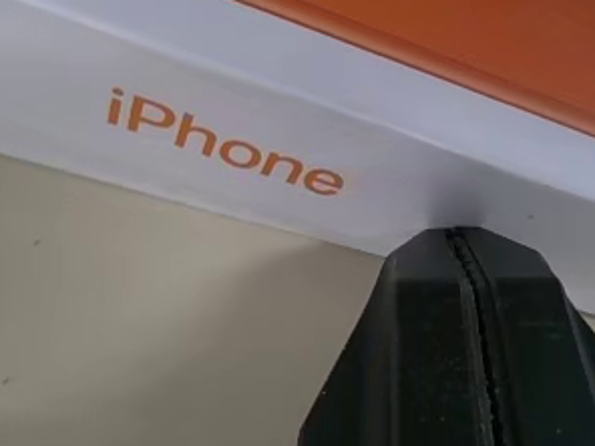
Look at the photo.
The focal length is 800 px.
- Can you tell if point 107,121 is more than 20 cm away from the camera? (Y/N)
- N
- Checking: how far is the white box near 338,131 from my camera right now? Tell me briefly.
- The white box near 338,131 is at a depth of 8.7 cm.
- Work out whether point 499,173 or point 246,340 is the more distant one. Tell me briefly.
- Between point 499,173 and point 246,340, the object deeper in the scene is point 246,340.
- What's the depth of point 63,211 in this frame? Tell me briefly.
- The z-distance from the camera to point 63,211 is 11.1 cm.
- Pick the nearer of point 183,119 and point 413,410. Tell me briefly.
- Checking point 183,119 against point 413,410, the one with less depth is point 413,410.
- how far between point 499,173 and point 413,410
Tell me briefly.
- The direct distance between point 499,173 and point 413,410 works out to 3.6 cm.
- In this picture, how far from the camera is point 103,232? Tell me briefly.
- From the viewpoint of this photo, point 103,232 is 11.1 cm away.
